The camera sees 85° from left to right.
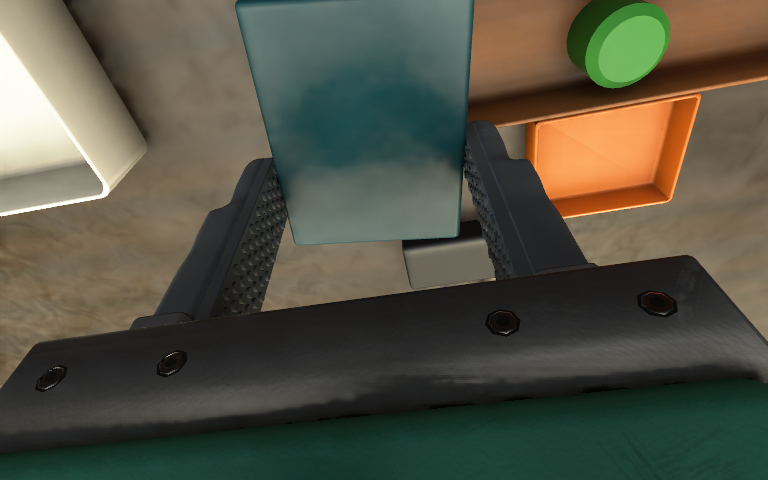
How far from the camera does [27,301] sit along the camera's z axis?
1.309 ft

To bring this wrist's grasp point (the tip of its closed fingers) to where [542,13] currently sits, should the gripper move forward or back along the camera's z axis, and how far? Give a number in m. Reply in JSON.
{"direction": "forward", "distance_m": 0.097}

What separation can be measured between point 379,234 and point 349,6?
0.075 meters

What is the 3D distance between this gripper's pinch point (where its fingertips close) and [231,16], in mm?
168

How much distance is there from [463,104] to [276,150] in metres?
0.059

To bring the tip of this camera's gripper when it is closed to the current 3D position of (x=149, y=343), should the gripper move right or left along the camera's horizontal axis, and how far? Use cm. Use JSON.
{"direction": "left", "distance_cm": 3.4}

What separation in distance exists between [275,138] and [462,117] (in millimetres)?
57

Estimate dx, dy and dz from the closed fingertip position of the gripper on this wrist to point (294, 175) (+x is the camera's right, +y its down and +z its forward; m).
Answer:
(-0.025, 0.005, -0.011)

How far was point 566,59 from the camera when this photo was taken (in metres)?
0.264

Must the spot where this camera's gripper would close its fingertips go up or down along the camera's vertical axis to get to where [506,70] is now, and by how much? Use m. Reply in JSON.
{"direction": "up", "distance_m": 0.081}

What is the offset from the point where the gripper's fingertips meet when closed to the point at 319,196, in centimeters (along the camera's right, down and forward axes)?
(-1.7, 1.2, -0.6)

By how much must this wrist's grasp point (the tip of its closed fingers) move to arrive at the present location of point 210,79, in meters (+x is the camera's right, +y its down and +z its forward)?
(-0.107, -0.077, 0.122)

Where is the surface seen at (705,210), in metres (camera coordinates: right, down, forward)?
(0.262, -0.024, 0.344)

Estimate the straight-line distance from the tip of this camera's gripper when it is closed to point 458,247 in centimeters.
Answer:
19.4

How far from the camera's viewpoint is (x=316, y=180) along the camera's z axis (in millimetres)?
140

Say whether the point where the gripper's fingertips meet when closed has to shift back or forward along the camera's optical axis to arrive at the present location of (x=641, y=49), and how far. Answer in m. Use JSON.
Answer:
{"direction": "forward", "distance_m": 0.077}

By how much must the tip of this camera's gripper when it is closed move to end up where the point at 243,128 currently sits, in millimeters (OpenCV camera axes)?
(-93, -51, 143)

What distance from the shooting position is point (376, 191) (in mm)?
143

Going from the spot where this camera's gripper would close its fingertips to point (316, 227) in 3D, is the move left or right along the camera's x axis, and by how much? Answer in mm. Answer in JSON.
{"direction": "left", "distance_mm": 20}

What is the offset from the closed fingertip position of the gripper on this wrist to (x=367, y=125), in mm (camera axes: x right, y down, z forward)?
(0, -8, -22)
